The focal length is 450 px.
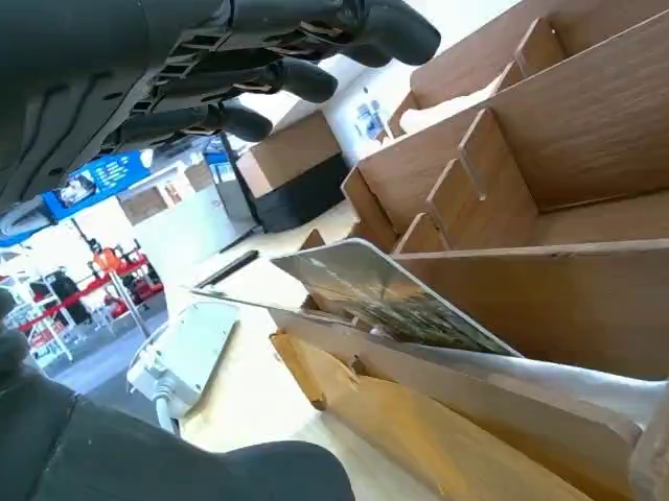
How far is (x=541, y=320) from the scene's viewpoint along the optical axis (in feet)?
0.37

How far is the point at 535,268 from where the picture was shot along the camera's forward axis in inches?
4.08

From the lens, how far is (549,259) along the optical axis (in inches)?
3.90

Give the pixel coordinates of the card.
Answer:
(376, 297)

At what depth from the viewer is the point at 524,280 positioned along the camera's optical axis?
0.356ft

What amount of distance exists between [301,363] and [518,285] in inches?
5.72

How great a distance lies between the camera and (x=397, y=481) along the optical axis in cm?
17.9

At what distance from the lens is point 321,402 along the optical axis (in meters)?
0.25

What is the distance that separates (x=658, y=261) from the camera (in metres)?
0.08

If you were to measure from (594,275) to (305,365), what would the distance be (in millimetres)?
161

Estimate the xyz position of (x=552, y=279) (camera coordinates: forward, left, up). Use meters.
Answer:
(0.102, -0.049, -0.007)

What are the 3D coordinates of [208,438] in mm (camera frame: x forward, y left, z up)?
(290, 83, -124)

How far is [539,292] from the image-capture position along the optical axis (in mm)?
107
